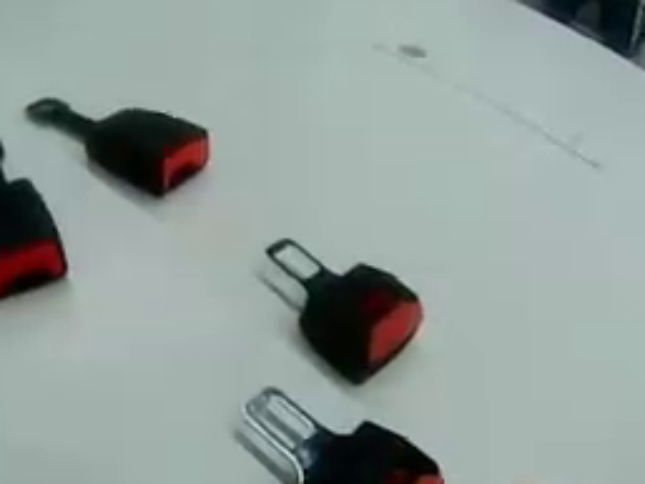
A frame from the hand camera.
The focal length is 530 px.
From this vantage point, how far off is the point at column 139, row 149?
Approx. 33.0 cm
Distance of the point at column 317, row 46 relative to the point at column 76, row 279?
Approx. 45.4 cm
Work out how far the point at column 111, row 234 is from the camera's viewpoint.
Approx. 31.1 cm
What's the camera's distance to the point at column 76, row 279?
Approx. 27.8 cm
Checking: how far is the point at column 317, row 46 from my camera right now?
Approx. 62.3 cm
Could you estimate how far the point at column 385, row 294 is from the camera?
Approx. 28.0 cm
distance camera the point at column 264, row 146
Approx. 42.6 cm
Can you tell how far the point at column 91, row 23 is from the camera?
Approx. 53.8 cm
